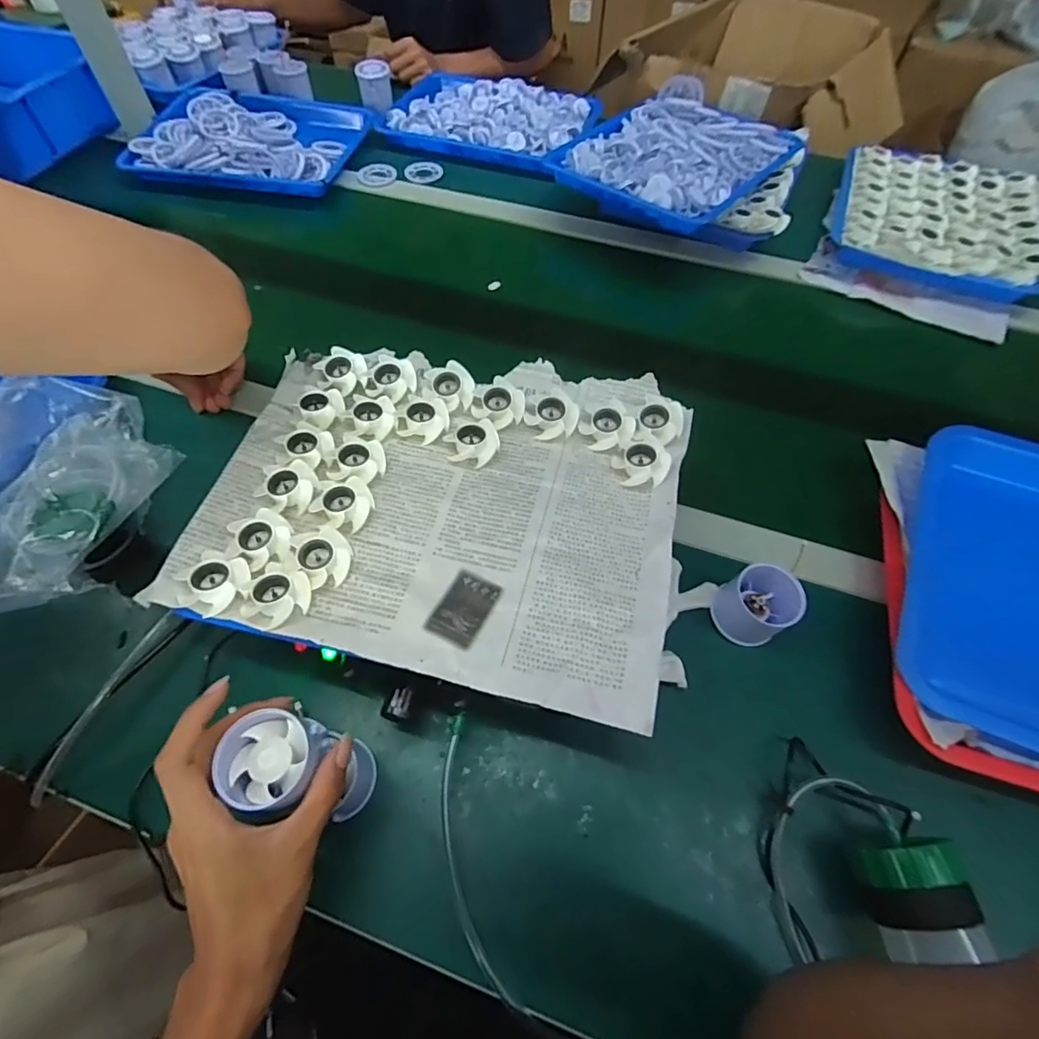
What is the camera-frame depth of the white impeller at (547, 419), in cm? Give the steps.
Edges: (523, 416), (579, 416)
Actual span parallel to the image plane ≈ 4.6 cm
Apparent span = 579 − 523 = 56 px
Focal length ≈ 520 px
Depth = focal length × actual span / apparent span = 520 × 4.6 / 56 = 42.7 cm
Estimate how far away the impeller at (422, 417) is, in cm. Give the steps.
Edges: (397, 419), (450, 419)
Actual span parallel to the image plane ≈ 4.4 cm
Apparent span = 450 − 397 = 53 px
Depth = focal length × actual span / apparent span = 520 × 4.4 / 53 = 43.2 cm
